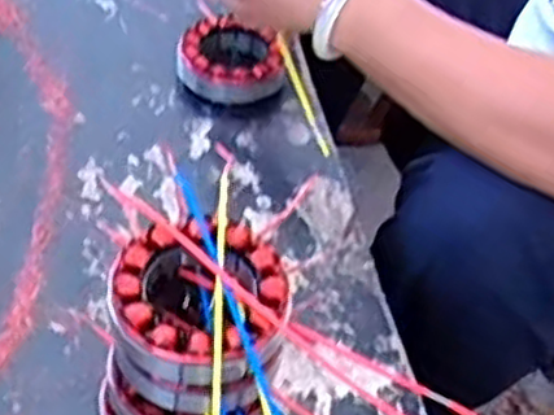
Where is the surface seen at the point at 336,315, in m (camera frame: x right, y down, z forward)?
(0.037, 0.071, 0.607)

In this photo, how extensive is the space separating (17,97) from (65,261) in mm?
176

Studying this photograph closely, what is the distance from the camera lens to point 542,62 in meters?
0.626

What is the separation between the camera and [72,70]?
29.73 inches

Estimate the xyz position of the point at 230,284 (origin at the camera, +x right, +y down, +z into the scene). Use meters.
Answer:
(-0.023, 0.036, 0.433)

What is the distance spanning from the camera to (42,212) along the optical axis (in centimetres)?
63.4

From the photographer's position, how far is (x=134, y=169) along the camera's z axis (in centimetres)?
68.4

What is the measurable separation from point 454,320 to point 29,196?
1.039ft

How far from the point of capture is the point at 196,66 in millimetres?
730

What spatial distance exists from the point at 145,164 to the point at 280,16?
5.61 inches

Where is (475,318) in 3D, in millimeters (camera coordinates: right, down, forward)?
(137, 79, 672)

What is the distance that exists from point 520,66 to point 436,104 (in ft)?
0.183

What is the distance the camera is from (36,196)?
2.112 feet

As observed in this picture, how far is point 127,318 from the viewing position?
426 mm

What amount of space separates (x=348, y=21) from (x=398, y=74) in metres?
0.051

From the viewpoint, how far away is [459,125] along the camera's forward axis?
2.093 feet

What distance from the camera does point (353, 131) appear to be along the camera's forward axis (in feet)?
4.898
